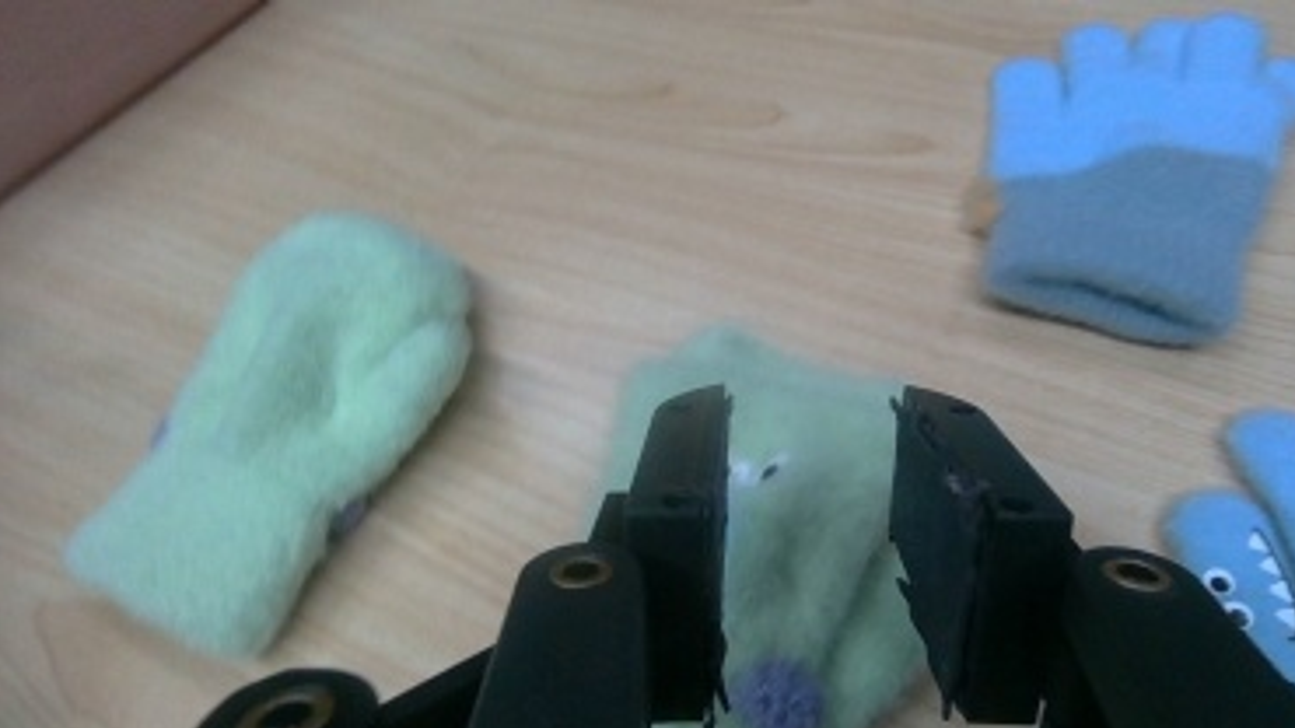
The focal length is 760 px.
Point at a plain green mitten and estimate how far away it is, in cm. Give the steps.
Pixel: (285, 428)
Edges: (154, 625), (412, 238)
Apparent span = sqrt((412 - 154)**2 + (625 - 238)**2) = 465 px
Real span ~ 10.6 cm
Depth = focal length * real span / apparent span = 760 * 10.6 / 465 = 17.3 cm
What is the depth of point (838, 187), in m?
0.228
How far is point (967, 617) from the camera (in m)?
0.072
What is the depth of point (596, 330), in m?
0.209
